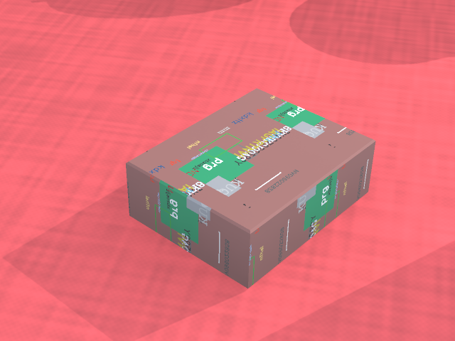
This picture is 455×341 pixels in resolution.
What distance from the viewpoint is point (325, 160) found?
31.4cm

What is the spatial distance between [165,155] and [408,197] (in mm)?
106

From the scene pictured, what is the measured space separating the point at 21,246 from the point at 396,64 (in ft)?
0.761

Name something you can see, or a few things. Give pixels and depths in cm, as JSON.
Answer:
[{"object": "box", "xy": [249, 183], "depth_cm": 30.1}]

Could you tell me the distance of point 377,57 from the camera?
0.446 meters

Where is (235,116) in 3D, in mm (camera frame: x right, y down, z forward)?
(3, -23, 339)

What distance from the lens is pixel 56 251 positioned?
31.0 centimetres

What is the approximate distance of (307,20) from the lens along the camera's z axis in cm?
48.2

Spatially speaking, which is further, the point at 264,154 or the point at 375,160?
the point at 375,160

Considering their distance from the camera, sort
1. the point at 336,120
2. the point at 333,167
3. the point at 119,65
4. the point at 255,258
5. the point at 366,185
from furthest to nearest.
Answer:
the point at 119,65 > the point at 336,120 > the point at 366,185 > the point at 333,167 > the point at 255,258

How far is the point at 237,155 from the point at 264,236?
0.140 feet

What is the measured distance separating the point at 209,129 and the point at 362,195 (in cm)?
7.0

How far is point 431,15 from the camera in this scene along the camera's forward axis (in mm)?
492

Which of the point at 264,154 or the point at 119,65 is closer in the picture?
the point at 264,154

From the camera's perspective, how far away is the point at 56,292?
291mm

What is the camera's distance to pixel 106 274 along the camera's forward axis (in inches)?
11.79

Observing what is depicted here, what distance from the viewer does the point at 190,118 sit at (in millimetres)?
390

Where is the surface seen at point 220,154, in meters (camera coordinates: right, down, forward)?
(-0.003, -0.006, 0.316)
